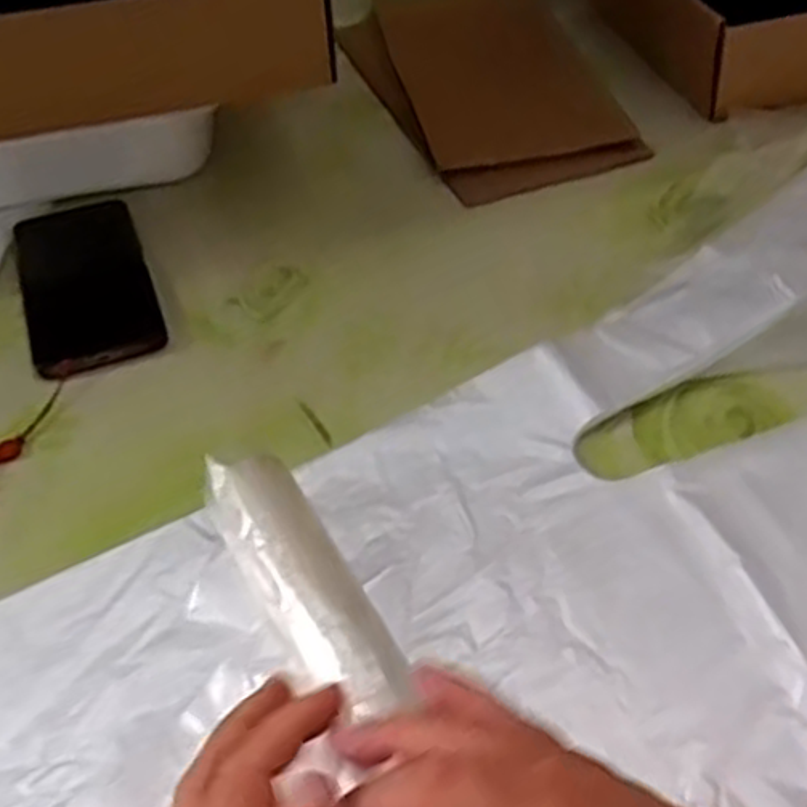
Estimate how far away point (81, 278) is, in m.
0.663
